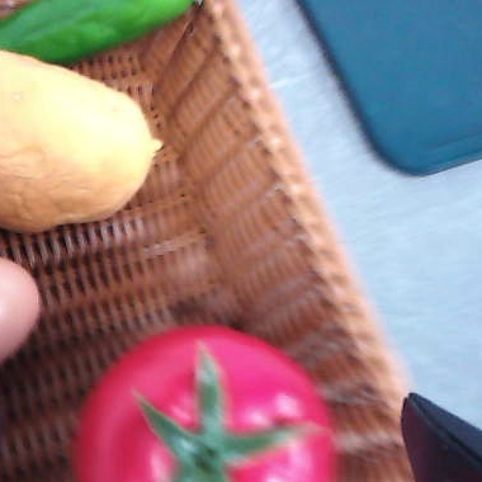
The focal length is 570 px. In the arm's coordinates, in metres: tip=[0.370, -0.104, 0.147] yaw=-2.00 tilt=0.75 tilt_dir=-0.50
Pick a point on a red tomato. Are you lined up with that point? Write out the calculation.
Red tomato: at (206, 454)
Spot straight below the gripper: (197, 438)
Error right in the image ≈ 0.003 m
Error up in the image ≈ -0.004 m
Image right, in the arm's axes = (cos(yaw), sin(yaw)) = (cos(-2.00), sin(-2.00)) = (-0.416, -0.909)
Image up, in the arm's axes = (-sin(yaw), cos(yaw)) = (0.909, -0.416)
Move = error right × image right + error up × image up = 0.003 × (-0.416, -0.909) + (-0.004) × (0.909, -0.416) = (-0.005, -0.001) m
Goal = tip + move = (0.370, -0.104) + (-0.005, -0.001) = (0.365, -0.105) m
Distance to move = √((-0.005)² + (-0.001)²) = 0.005 m
Lined up (within 0.02 m)? 0.005 < 0.02, so yes
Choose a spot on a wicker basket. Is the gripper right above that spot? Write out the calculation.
Wicker basket: at (269, 212)
Spot straight below the gripper: (197, 438)
Error right in the image ≈ 0.029 m
Error up in the image ≈ 0.087 m
Image right, in the arm's axes = (cos(yaw), sin(yaw)) = (cos(-2.00), sin(-2.00)) = (-0.416, -0.909)
Image up, in the arm's axes = (-sin(yaw), cos(yaw)) = (0.909, -0.416)
Move = error right × image right + error up × image up = 0.029 × (-0.416, -0.909) + 0.087 × (0.909, -0.416) = (0.067, -0.063) m
Goal = tip + move = (0.370, -0.104) + (0.067, -0.063) = (0.437, -0.167) m
Distance to move = √(0.067² + (-0.063)²) = 0.092 m
Lined up (within 0.02 m)? 0.092 ≥ 0.02, so no
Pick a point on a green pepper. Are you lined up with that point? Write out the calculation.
Green pepper: at (61, 23)
Spot straight below the gripper: (197, 438)
Error right in the image ≈ -0.055 m
Error up in the image ≈ 0.168 m
Image right, in the arm's axes = (cos(yaw), sin(yaw)) = (cos(-2.00), sin(-2.00)) = (-0.416, -0.909)
Image up, in the arm's axes = (-sin(yaw), cos(yaw)) = (0.909, -0.416)
Move = error right × image right + error up × image up = -0.055 × (-0.416, -0.909) + 0.168 × (0.909, -0.416) = (0.176, -0.020) m
Goal = tip + move = (0.370, -0.104) + (0.176, -0.020) = (0.546, -0.124) m
Distance to move = √(0.176² + (-0.020)²) = 0.177 m
Lined up (within 0.02 m)? 0.177 ≥ 0.02, so no
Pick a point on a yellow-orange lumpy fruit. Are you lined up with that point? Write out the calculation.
Yellow-orange lumpy fruit: at (20, 138)
Spot straight below the gripper: (197, 438)
Error right in the image ≈ -0.061 m
Error up in the image ≈ 0.102 m
Image right, in the arm's axes = (cos(yaw), sin(yaw)) = (cos(-2.00), sin(-2.00)) = (-0.416, -0.909)
Image up, in the arm's axes = (-sin(yaw), cos(yaw)) = (0.909, -0.416)
Move = error right × image right + error up × image up = -0.061 × (-0.416, -0.909) + 0.102 × (0.909, -0.416) = (0.118, 0.013) m
Goal = tip + move = (0.370, -0.104) + (0.118, 0.013) = (0.488, -0.091) m
Distance to move = √(0.118² + 0.013²) = 0.119 m
Lined up (within 0.02 m)? 0.119 ≥ 0.02, so no
